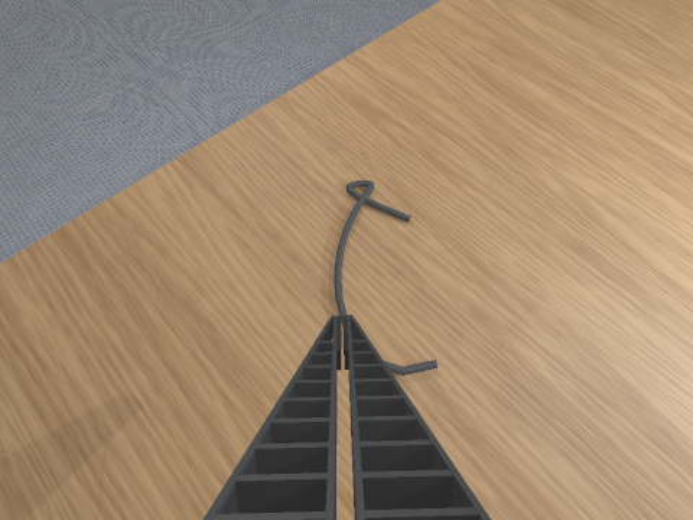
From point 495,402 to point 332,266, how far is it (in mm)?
156

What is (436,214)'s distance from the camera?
319 millimetres

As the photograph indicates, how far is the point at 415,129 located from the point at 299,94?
0.125 m

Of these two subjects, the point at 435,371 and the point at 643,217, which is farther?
the point at 643,217

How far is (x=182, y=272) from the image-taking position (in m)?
0.287

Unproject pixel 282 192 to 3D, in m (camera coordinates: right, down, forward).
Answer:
(-0.057, -0.060, 0.322)

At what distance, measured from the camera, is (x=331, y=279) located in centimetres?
29.0

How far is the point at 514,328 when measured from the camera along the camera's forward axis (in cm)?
27.9

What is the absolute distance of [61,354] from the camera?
0.258 metres

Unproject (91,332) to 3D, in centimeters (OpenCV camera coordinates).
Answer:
(-18.7, 5.3, 26.5)

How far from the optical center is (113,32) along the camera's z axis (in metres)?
1.395

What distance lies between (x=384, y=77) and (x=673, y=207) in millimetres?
305

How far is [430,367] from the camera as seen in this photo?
0.849ft

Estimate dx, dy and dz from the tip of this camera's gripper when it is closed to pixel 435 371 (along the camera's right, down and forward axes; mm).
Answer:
(67, 51, 94)

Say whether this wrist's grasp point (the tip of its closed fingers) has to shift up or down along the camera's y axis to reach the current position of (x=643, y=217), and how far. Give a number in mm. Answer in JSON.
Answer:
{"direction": "up", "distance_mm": 69}

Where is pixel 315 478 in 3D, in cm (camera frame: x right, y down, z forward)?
(-0.7, 4.7, 7.7)

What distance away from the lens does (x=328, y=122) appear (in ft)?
1.180

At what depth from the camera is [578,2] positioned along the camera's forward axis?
1.511 feet

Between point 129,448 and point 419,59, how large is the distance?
0.445 m

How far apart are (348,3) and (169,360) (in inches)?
67.83

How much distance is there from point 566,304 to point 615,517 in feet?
0.465
